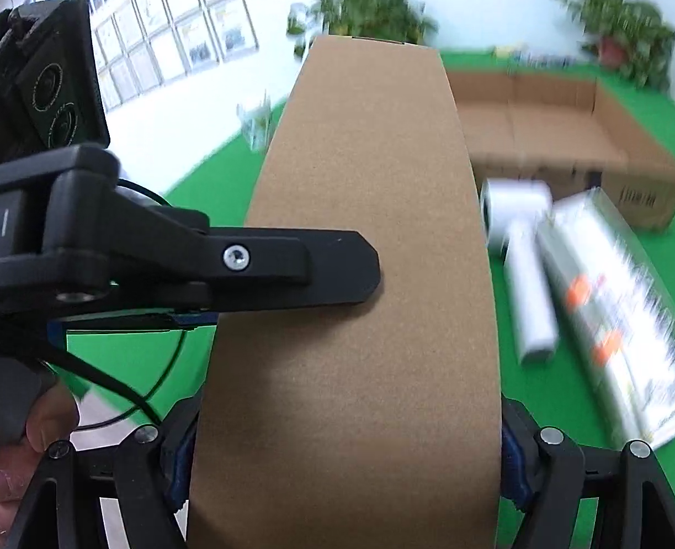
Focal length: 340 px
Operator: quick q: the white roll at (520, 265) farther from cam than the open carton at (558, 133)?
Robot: nope
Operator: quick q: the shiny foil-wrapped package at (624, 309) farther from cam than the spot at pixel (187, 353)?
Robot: nope
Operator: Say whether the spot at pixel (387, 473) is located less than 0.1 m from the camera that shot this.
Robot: yep
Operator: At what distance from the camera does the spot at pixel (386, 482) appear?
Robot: Maybe 7 cm.
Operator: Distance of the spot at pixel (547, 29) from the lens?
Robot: Roughly 86 cm.
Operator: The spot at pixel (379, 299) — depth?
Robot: It's 10 cm away.
